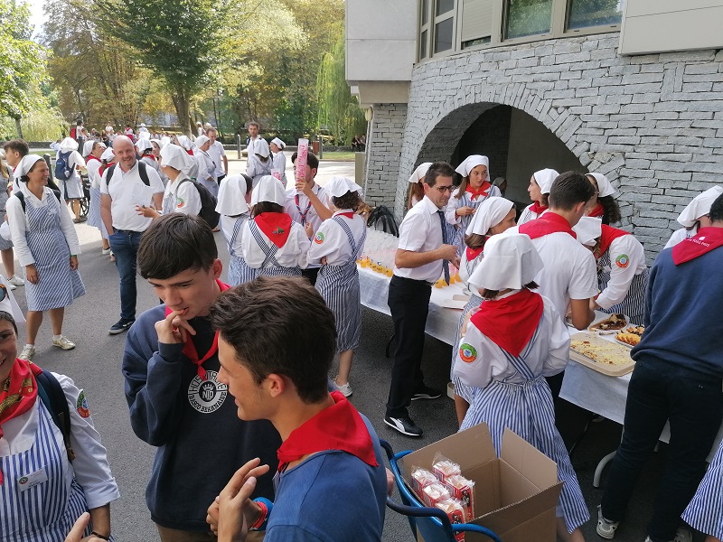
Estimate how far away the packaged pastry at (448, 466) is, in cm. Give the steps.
Edge pixels: (433, 458), (460, 474)
Real size ≈ 12.8 cm
Size in the image = sqrt((460 - 433)^2 + (474 - 458)^2) = 31 px
Focal length ≈ 510 px
Depth = focal length * real size / size in the image = 510 * 12.8 / 31 = 210.6 cm
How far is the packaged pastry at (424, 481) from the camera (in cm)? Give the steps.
Edge pixels: (413, 468), (430, 484)
Real size ≈ 9.4 cm
Size in the image = sqrt((430 - 413)^2 + (484 - 468)^2) = 23 px
Depth = focal length * real size / size in the image = 510 * 9.4 / 23 = 208.4 cm
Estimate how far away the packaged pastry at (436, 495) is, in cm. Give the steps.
Edge pixels: (424, 502), (447, 489)
Real size ≈ 10.4 cm
Size in the image = sqrt((447 - 424)^2 + (502 - 489)^2) = 26 px
Depth = focal length * real size / size in the image = 510 * 10.4 / 26 = 204.0 cm
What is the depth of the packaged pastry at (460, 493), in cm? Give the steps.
Edge pixels: (446, 478), (473, 517)
Real size ≈ 18.6 cm
Size in the image = sqrt((473 - 446)^2 + (517 - 478)^2) = 47 px
Depth = focal length * real size / size in the image = 510 * 18.6 / 47 = 201.8 cm
